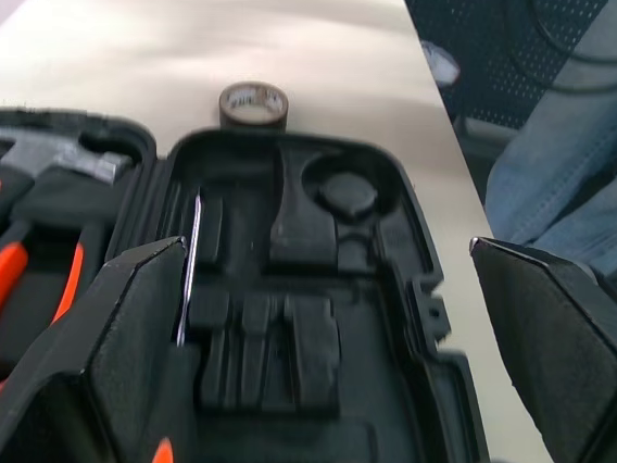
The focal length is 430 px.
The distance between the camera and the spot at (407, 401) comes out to 18.6 centimetres.
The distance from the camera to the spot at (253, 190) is 25.0 centimetres.
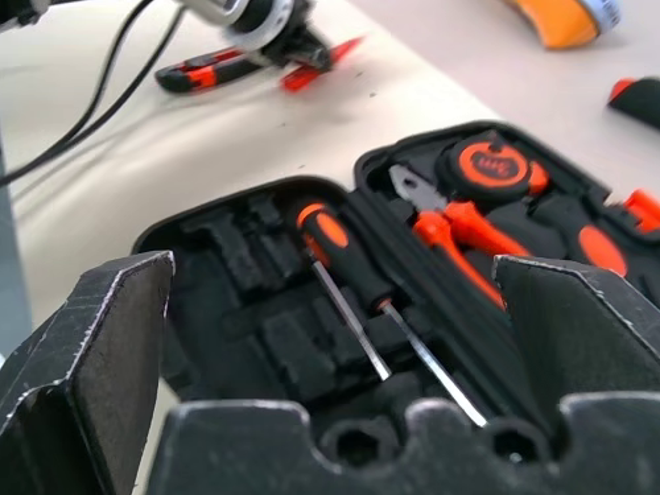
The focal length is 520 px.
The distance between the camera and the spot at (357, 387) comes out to 25.3 centimetres.
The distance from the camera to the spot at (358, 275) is 28.8 centimetres.
